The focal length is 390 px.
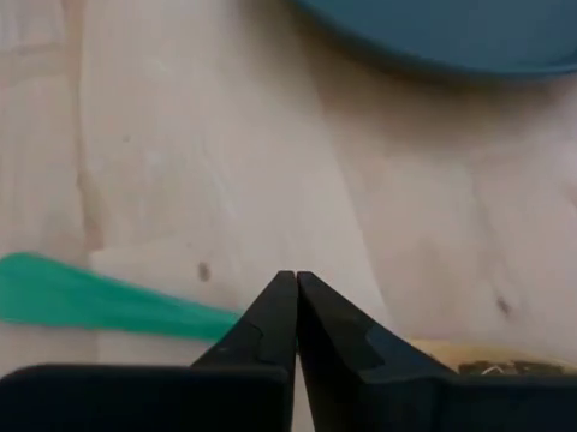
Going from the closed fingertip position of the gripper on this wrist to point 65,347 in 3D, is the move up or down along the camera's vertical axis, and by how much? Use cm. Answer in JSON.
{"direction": "down", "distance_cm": 2.3}

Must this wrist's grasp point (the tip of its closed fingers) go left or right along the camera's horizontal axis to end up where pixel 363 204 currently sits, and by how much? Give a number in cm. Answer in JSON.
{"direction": "right", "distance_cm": 2.5}

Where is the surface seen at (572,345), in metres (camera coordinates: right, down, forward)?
(0.093, 0.043, 0.135)

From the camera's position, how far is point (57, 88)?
0.490 feet

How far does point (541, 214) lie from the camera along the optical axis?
149 millimetres

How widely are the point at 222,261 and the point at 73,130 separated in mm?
78

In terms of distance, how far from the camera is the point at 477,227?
145 mm

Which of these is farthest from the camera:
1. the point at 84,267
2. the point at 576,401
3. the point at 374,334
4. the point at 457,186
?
the point at 457,186

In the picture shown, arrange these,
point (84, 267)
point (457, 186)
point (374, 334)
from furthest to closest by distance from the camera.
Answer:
point (457, 186) > point (84, 267) > point (374, 334)

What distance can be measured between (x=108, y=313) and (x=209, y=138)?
72mm

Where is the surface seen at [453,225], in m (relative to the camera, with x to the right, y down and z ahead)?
(0.059, 0.003, 0.145)

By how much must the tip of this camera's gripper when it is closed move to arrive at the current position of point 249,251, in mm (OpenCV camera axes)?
(-16, -7, 25)

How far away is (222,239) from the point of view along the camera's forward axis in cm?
13.6

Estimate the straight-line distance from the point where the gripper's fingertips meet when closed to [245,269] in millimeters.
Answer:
29

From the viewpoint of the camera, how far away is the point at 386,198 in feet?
0.478

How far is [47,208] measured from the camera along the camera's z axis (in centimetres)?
13.3

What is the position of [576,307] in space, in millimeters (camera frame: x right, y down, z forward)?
(97, 31, 139)

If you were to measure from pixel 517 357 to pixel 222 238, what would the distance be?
10.4 cm

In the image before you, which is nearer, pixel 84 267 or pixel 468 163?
pixel 84 267

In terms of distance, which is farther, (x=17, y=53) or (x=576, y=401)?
(x=17, y=53)

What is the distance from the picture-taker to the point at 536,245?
0.145 meters

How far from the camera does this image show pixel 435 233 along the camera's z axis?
0.469ft

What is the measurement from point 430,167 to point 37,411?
145 mm

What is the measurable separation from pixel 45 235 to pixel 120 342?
47mm

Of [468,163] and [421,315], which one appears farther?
[468,163]

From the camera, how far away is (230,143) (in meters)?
0.148

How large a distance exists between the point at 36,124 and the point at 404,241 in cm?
14.5
